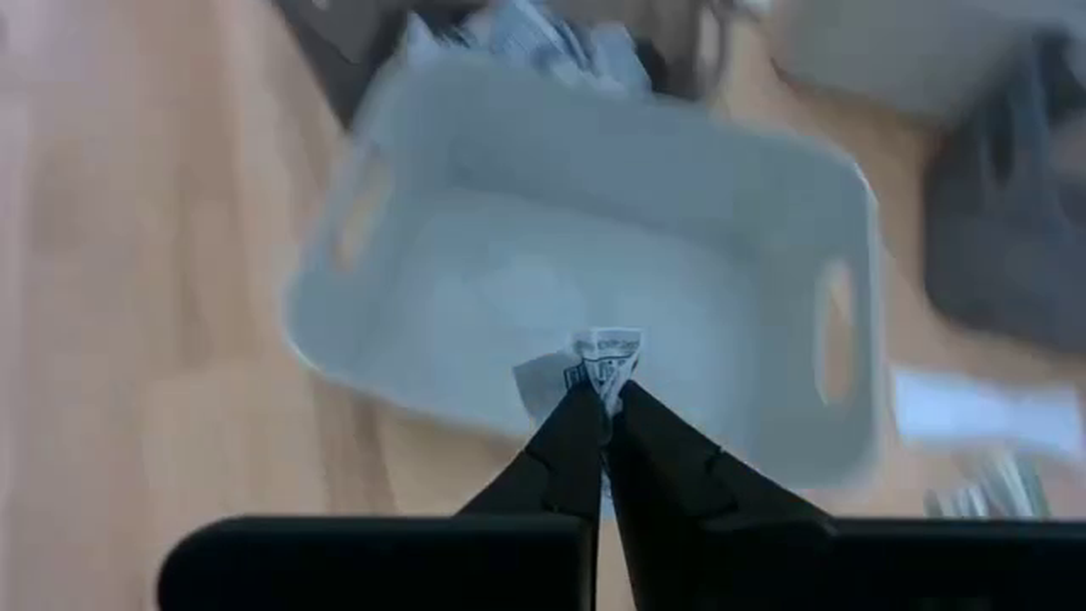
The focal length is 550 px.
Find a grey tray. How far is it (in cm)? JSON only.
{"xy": [508, 255], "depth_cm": 27.6}
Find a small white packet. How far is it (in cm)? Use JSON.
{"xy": [606, 360], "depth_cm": 10.7}
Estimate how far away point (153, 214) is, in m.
0.27
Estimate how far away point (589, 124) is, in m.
0.23
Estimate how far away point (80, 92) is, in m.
0.30
